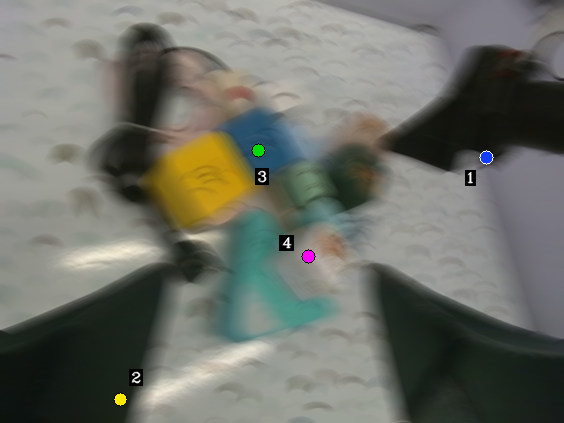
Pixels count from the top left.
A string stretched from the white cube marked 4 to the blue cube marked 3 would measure 107 mm.
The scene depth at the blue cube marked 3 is 317 mm.
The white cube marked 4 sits 315 mm from the camera.
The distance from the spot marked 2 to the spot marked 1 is 319 mm.
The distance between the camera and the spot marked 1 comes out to 301 mm.
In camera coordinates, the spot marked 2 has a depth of 103 mm.
